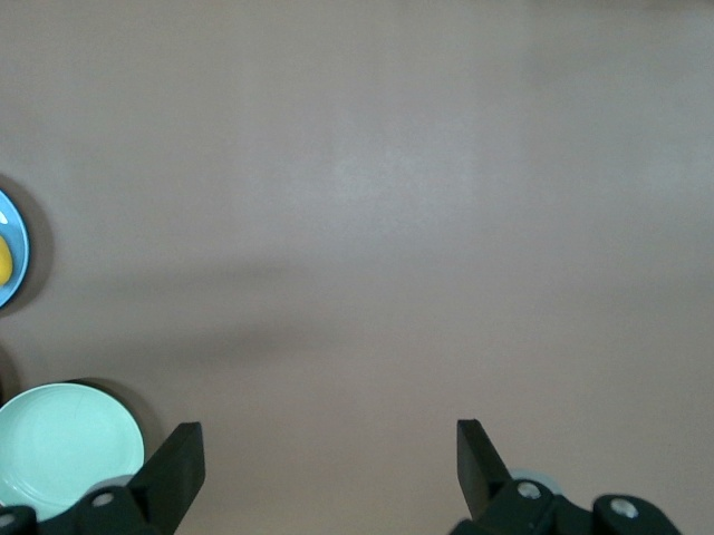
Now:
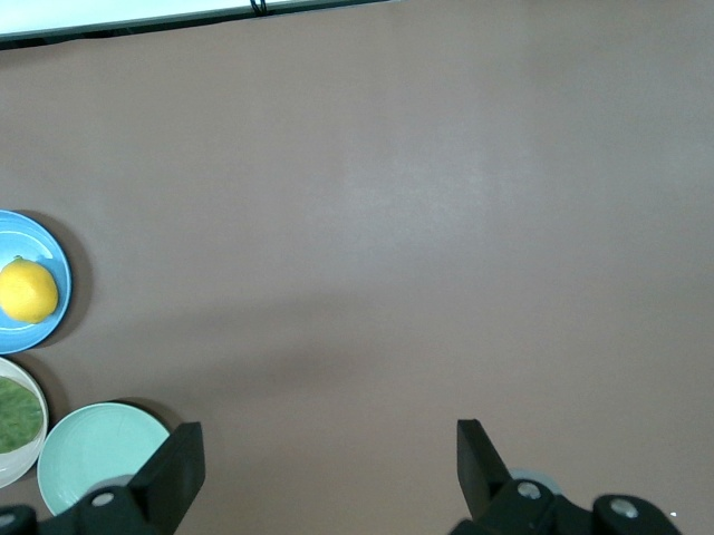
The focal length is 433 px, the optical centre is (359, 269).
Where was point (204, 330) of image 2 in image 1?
[176, 311]
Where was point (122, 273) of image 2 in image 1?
[88, 245]
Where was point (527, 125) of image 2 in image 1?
[520, 128]
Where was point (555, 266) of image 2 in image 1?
[533, 270]
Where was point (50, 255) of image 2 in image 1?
[5, 220]
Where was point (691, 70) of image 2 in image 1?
[675, 91]
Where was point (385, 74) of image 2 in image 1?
[385, 59]
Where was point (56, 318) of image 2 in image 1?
[9, 289]
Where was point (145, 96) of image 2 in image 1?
[124, 53]
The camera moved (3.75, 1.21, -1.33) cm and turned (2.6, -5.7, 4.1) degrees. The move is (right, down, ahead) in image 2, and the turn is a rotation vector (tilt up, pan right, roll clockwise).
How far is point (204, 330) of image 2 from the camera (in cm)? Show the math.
Match in image 1: (176, 311)
Lens distortion: small
Without the rotation = (176, 311) rotated by (-2.6, 5.7, -4.1) degrees = (228, 340)
Parallax in x = 228 − 204 = 24 px
Pixels from centre = 228 − 359 = -131 px
Depth = (focal length × move right − pixels from centre × move ahead) ÷ parallax = (433 × 3.75 − (-131) × (-1.33)) ÷ 24 = (1623.75 − 174.23) ÷ 24 = 1449.52 ÷ 24 = 60.4 cm
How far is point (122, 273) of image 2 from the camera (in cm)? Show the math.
Match in image 1: (88, 245)
Lens distortion: small
Without the rotation = (88, 245) rotated by (-2.6, 5.7, -4.1) degrees = (144, 282)
Parallax in x = 144 − 122 = 22 px
Pixels from centre = 144 − 359 = -215 px
Depth = (focal length × move right − pixels from centre × move ahead) ÷ parallax = (433 × 3.75 − (-215) × (-1.33)) ÷ 22 = (1623.75 − 285.95) ÷ 22 = 1337.8 ÷ 22 = 60.8 cm
